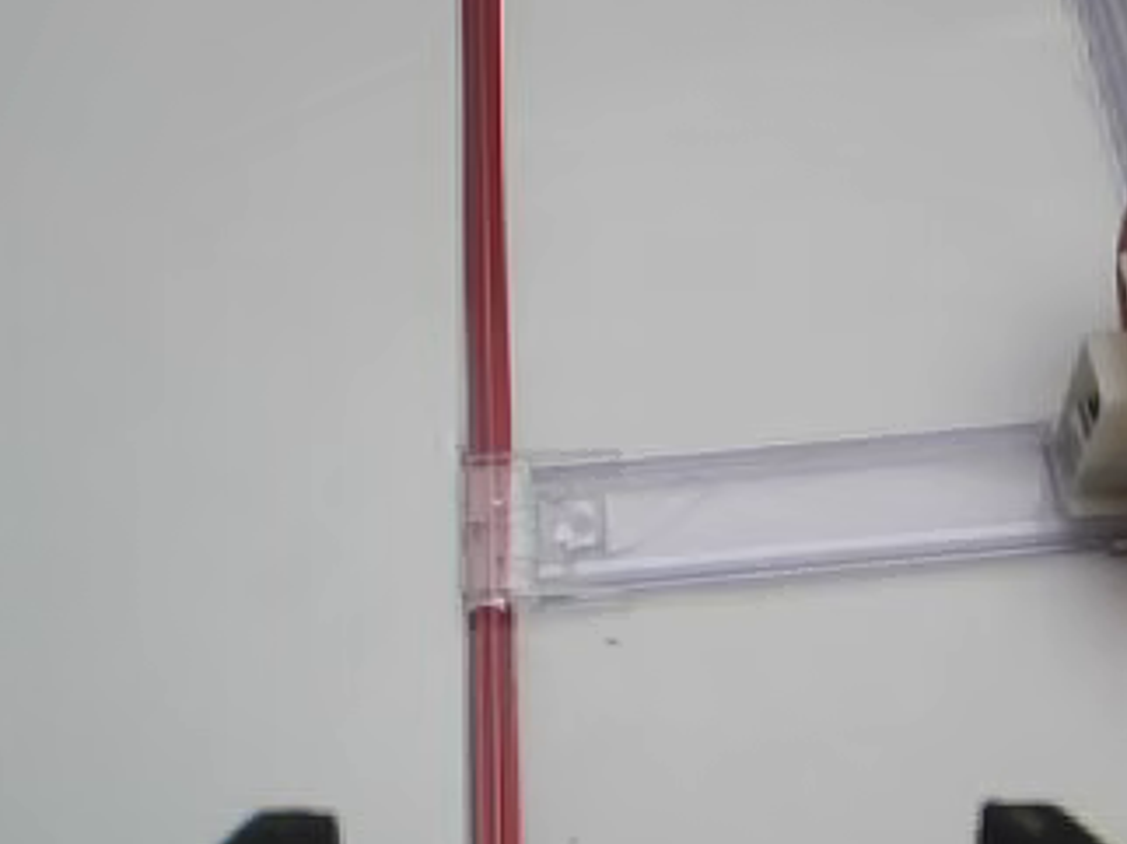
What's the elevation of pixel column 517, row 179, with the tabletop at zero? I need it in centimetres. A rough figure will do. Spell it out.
zero centimetres
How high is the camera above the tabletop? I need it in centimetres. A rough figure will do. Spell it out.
thirty-three centimetres
